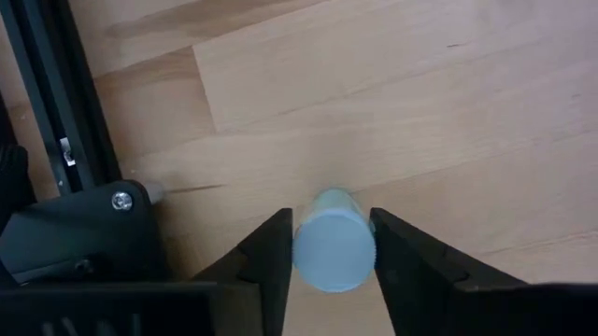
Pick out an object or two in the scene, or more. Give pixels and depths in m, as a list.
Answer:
- pale green cap (334, 251): 0.093 m

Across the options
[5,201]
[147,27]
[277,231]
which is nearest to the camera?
[277,231]

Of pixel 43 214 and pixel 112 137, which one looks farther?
pixel 112 137

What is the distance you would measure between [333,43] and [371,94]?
0.105 ft

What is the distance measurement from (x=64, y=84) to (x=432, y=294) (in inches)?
7.27

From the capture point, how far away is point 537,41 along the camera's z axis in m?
0.140

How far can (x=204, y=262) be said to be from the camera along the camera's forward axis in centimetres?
16.8

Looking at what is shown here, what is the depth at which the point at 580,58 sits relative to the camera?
5.47 inches

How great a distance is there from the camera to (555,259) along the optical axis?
148 mm

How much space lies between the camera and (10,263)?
5.70 inches

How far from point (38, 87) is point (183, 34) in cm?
7.5

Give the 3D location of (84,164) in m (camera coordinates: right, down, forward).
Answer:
(-0.108, -0.003, 0.149)

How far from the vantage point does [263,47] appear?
154mm

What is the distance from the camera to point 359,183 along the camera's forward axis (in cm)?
15.5

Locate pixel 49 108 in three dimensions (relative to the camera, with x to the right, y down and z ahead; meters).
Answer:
(-0.127, -0.031, 0.150)

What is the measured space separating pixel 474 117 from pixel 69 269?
20.6 cm

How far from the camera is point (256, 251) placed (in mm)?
71

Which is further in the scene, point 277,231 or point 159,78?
point 159,78
